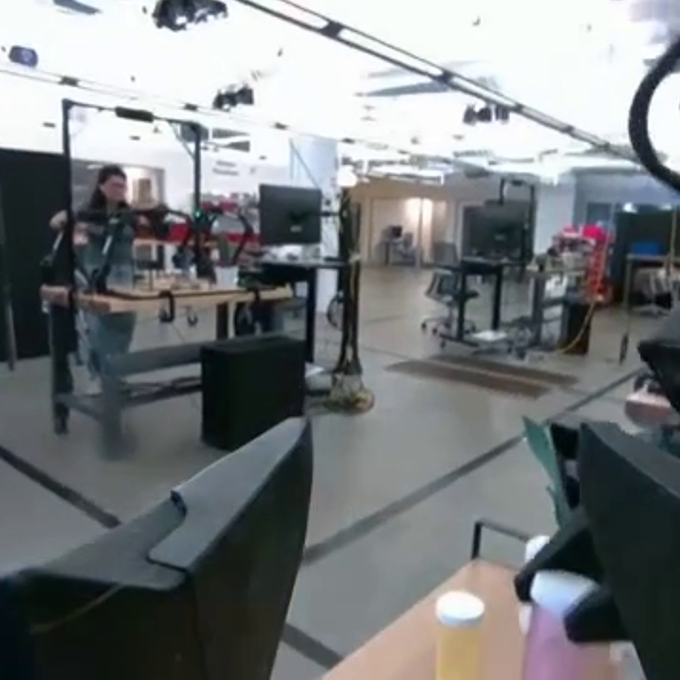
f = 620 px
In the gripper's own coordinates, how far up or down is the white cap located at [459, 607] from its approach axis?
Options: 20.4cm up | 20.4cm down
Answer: 20.4cm down
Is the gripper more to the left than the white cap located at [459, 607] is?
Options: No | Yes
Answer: Yes
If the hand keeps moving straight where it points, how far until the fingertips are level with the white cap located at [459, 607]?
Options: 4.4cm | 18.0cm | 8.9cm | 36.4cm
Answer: 18.0cm
